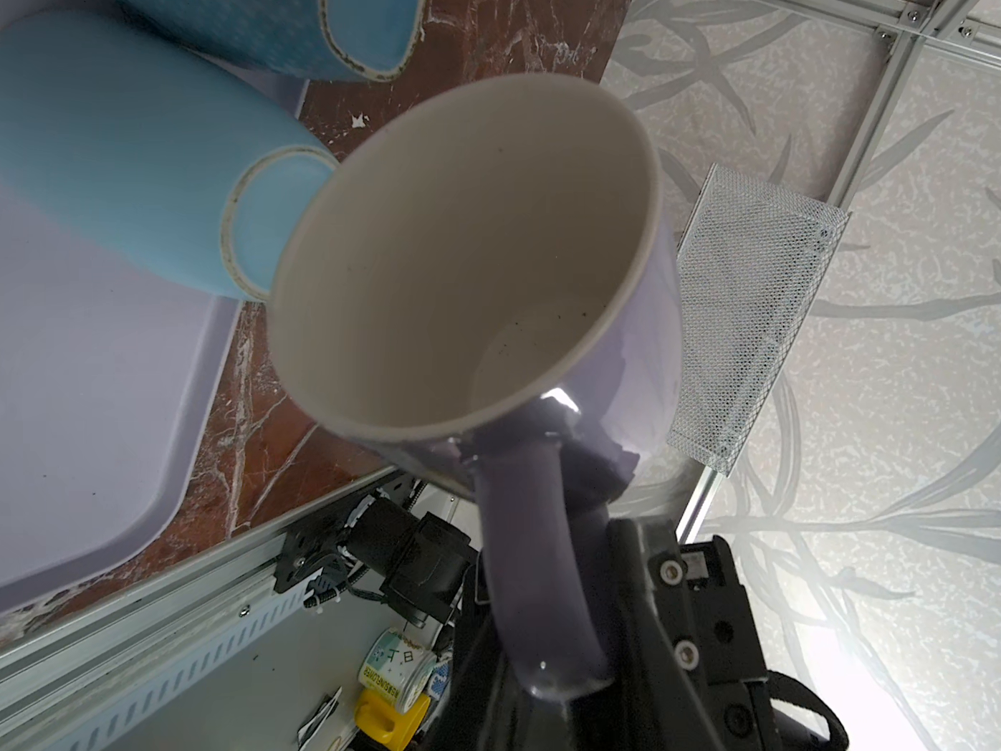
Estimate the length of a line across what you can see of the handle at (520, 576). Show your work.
True size ≈ 1.4 cm
Endpoints: (487, 585), (578, 563)
Apparent size = √((578 − 487)² + (585 − 563)²) = 94 px
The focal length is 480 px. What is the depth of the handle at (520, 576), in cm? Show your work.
Depth = focal length × true size / apparent size = 480 × 1.4 / 94 = 7.1 cm
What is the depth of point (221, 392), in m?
0.309
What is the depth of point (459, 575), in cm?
47.4
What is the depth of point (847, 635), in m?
0.709
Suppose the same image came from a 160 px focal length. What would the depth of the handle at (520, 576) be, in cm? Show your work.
Depth = focal length × true size / apparent size = 160 × 1.4 / 94 = 2.4 cm
